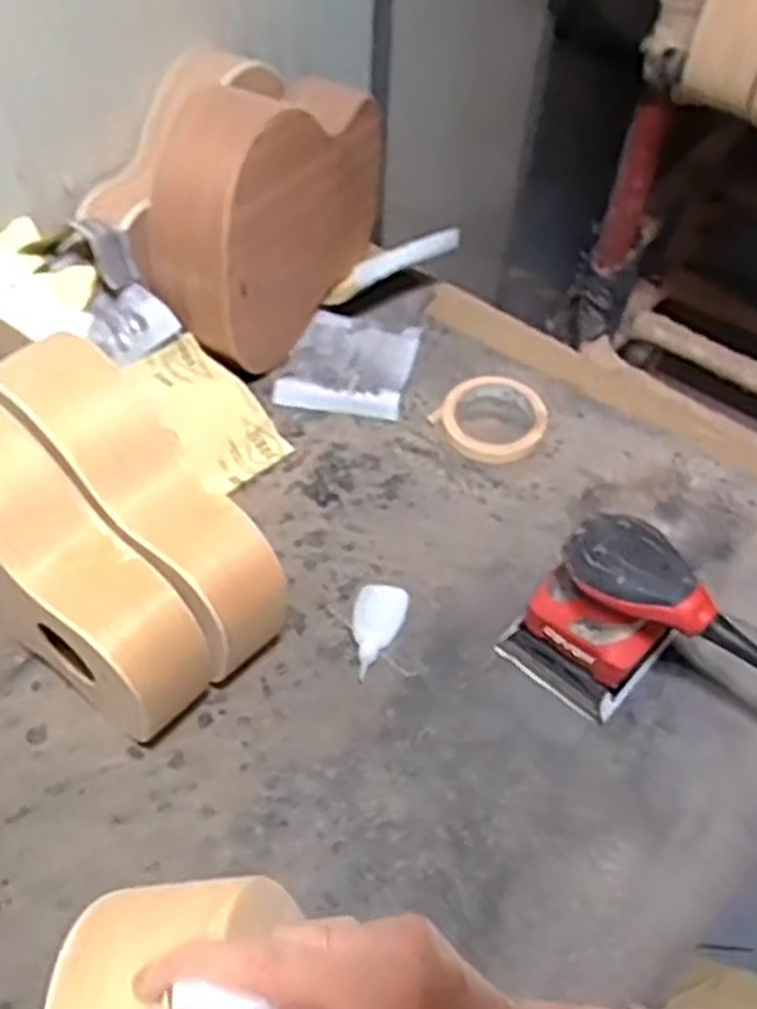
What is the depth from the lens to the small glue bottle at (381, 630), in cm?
76.2
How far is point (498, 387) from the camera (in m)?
0.88
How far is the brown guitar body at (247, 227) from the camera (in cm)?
87.3
